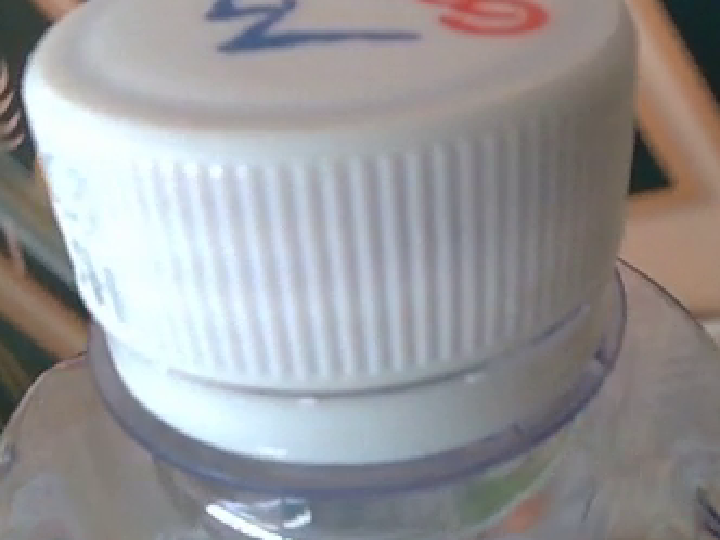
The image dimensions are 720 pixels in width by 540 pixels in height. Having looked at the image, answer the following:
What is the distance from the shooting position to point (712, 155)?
0.480 metres

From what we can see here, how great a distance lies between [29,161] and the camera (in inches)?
31.36

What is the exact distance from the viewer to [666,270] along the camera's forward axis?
56.7 cm

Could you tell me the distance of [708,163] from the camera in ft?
1.593

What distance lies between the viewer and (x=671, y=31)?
1.414ft

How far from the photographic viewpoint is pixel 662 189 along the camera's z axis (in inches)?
20.25

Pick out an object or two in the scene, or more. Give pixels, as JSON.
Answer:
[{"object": "white cap", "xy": [332, 148]}]

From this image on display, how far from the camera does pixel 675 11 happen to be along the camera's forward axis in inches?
16.60

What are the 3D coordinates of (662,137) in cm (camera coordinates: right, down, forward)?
(17.2, -7.5, 48.6)

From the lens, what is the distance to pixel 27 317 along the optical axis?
83.7 cm

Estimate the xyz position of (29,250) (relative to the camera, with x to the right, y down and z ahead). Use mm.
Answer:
(-326, -19, 843)
